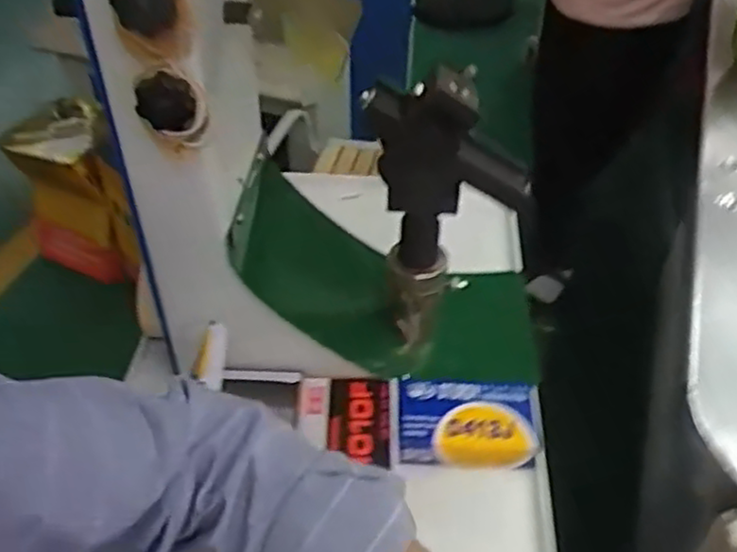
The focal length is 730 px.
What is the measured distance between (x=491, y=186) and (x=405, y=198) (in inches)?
2.81

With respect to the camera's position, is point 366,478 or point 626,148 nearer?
point 366,478

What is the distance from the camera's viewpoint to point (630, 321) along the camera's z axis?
146.2 cm

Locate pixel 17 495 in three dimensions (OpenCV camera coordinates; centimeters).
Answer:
(-13.6, 8.5, 28.3)

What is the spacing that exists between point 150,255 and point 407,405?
0.808 ft

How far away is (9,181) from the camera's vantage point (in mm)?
1584

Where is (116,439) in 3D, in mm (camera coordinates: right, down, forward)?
(-112, 73, 324)

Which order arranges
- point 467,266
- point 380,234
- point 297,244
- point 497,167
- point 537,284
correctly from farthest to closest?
point 537,284 → point 380,234 → point 467,266 → point 297,244 → point 497,167

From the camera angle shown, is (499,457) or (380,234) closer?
(499,457)

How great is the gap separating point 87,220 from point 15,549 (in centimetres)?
132.5

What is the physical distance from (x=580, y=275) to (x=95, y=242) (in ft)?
3.372

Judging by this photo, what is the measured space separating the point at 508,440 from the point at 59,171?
44.17 inches

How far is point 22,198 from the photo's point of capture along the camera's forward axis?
1589 mm

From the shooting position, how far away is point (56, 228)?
156.7 centimetres

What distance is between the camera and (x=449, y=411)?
0.625 meters

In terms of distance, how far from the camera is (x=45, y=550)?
299 mm

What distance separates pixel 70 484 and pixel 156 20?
0.261 m

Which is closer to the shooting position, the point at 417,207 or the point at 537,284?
the point at 417,207

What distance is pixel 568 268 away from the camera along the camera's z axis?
5.080ft

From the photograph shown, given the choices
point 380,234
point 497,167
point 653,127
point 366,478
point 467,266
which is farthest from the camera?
point 653,127

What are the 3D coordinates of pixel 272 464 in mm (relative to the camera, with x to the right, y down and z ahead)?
(-47, 92, 355)

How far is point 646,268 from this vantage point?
1485 millimetres

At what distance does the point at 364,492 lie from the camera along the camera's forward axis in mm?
346
